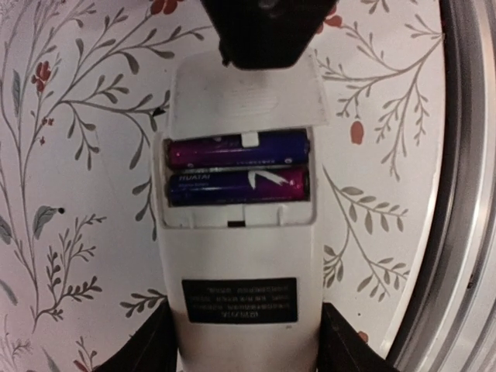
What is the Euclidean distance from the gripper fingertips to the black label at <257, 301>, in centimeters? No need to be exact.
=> The gap is 2 cm.
